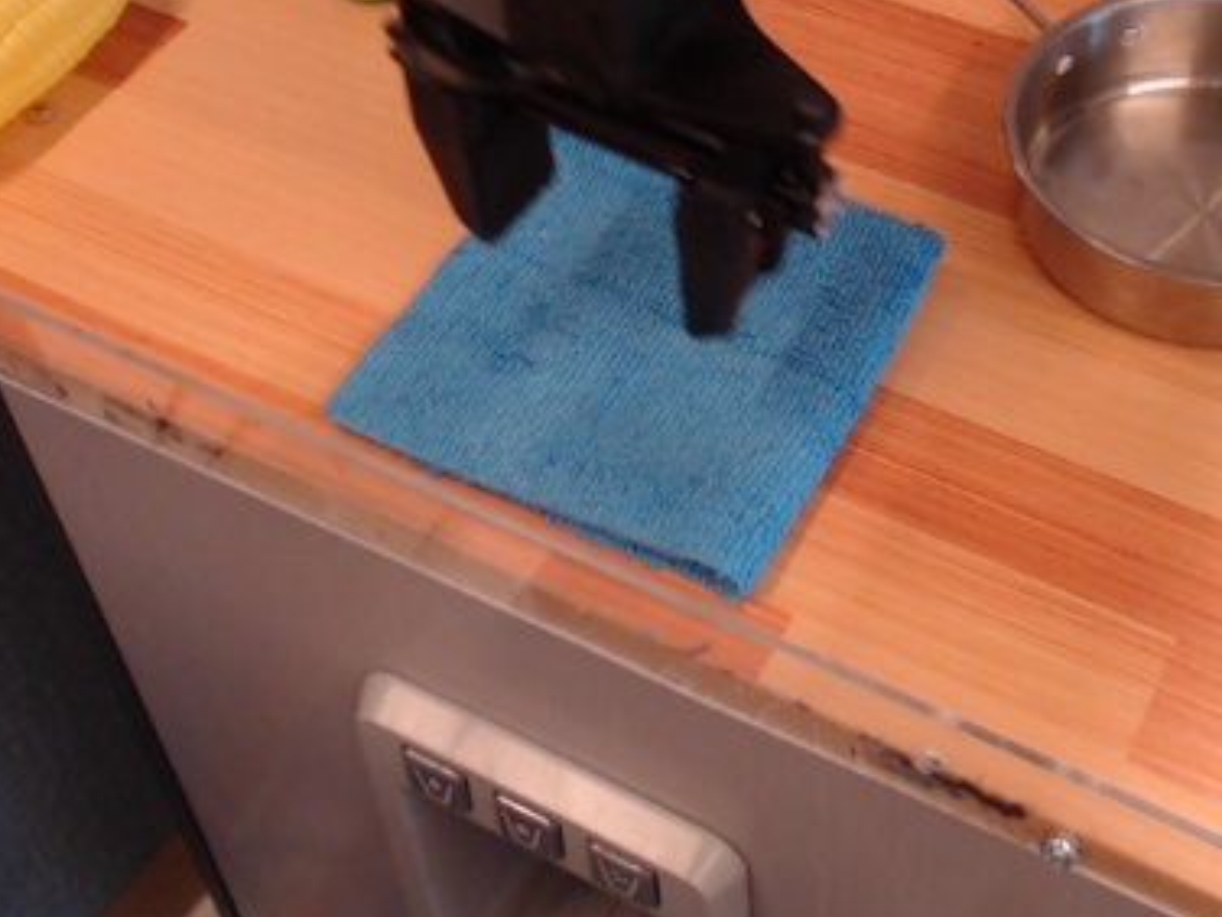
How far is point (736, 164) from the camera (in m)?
0.373
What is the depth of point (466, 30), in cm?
39.6
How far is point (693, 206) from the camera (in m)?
0.376
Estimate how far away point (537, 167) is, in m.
0.437
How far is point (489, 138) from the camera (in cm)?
41.2
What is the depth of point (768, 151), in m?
0.371
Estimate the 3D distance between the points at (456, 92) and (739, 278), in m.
0.067
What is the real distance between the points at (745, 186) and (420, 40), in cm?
7.7
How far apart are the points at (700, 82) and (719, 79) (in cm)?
0.4
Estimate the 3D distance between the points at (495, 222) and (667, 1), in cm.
8.3
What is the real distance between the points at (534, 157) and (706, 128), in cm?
6.3
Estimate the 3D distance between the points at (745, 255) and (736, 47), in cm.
4.0
